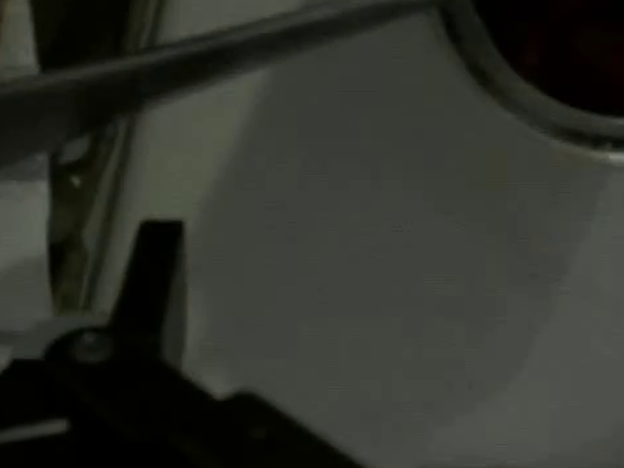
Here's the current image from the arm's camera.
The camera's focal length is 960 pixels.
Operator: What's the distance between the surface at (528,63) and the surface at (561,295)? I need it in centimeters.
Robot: 8.8 centimeters
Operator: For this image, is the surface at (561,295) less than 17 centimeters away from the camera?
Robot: No
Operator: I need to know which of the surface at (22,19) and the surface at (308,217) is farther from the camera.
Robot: The surface at (308,217)
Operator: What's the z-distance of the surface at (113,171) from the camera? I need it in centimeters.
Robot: 23.1 centimeters
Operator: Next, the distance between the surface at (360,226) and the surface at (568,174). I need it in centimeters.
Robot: 5.3 centimeters
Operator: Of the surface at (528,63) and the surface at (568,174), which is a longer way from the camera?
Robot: The surface at (568,174)
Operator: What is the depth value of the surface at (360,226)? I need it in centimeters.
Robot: 24.4 centimeters
